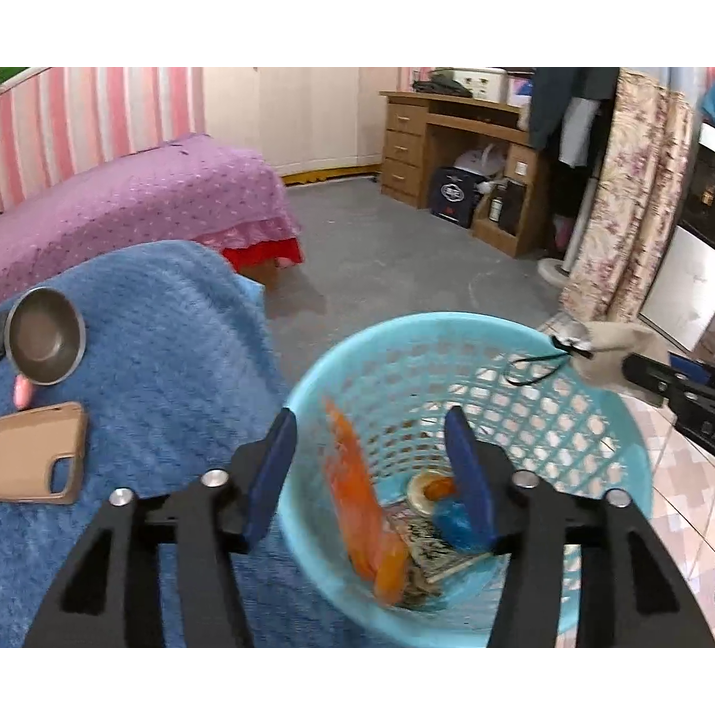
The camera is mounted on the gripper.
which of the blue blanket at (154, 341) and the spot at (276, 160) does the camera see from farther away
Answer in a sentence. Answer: Ranking the blue blanket at (154, 341) and the spot at (276, 160) by depth, the farther comes out as the spot at (276, 160).
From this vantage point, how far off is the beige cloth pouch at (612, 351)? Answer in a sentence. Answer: The beige cloth pouch at (612, 351) is at a depth of 16.5 centimeters.
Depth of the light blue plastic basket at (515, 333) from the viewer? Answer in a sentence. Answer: The light blue plastic basket at (515, 333) appears at a camera distance of 25.7 centimeters.
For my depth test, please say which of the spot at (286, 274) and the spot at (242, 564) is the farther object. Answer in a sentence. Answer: Depth comparison of the spot at (286, 274) and the spot at (242, 564): the farther is the spot at (286, 274).
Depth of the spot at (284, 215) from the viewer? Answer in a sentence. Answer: Relative to the camera, the spot at (284, 215) sits at a depth of 92.2 centimeters.
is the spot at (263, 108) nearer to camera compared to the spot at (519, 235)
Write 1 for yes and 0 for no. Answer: 0
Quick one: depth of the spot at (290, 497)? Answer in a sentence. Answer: Measured from the camera, the spot at (290, 497) is 15.5 centimeters away.
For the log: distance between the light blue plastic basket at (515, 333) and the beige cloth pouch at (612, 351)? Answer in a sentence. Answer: Between the light blue plastic basket at (515, 333) and the beige cloth pouch at (612, 351), the distance is 9.8 centimeters.
